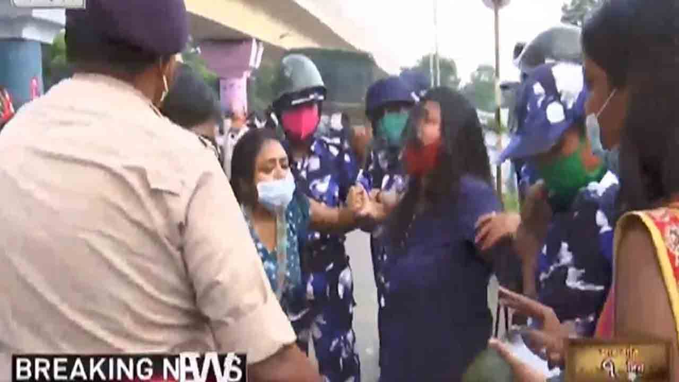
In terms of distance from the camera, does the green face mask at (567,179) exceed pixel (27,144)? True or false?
True
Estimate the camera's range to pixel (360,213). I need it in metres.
3.75 m
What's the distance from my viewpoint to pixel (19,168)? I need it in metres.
2.83 m
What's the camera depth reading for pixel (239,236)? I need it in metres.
2.82 m
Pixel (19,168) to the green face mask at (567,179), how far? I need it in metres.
1.13 m
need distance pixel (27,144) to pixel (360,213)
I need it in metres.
1.08 m
